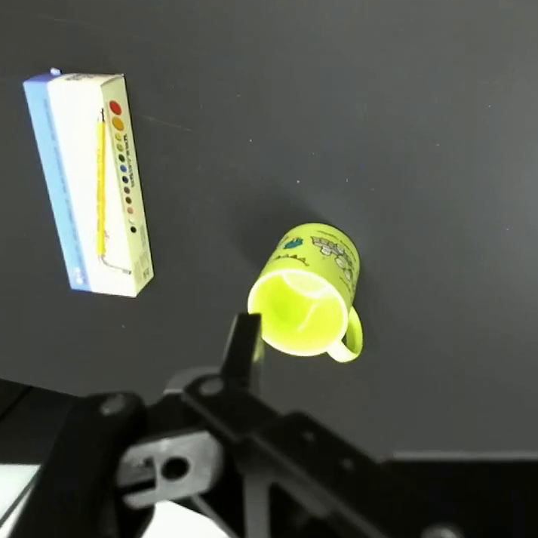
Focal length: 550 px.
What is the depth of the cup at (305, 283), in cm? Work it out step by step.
Real size: about 12.3 cm
Edge pixels: (305, 224), (305, 355)
Size in pixels = 355 - 224 = 131 px
Depth = focal length * real size / size in pixels = 550 * 12.3 / 131 = 51.6 cm
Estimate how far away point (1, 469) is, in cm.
116.2
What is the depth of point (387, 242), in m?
0.527
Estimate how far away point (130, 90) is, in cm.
50.4
